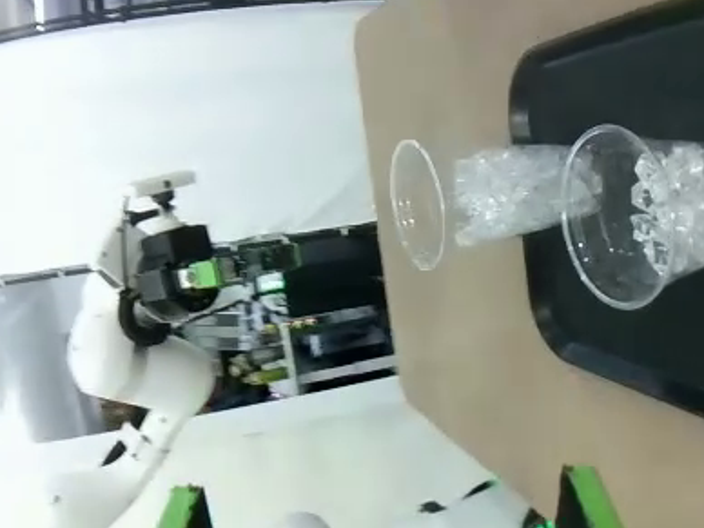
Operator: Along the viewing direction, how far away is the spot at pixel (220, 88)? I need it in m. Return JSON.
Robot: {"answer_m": 2.456}
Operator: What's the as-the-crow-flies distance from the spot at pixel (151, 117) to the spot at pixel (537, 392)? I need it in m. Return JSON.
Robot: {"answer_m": 2.093}
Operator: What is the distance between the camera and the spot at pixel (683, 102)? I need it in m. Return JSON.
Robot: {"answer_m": 0.401}
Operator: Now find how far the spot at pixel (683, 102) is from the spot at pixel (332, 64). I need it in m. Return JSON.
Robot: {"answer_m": 2.265}
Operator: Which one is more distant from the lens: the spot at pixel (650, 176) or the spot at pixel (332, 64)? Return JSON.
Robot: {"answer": "spot at pixel (332, 64)"}
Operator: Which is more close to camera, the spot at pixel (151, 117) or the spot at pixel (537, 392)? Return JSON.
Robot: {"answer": "spot at pixel (537, 392)"}
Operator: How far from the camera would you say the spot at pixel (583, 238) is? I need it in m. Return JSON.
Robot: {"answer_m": 0.355}
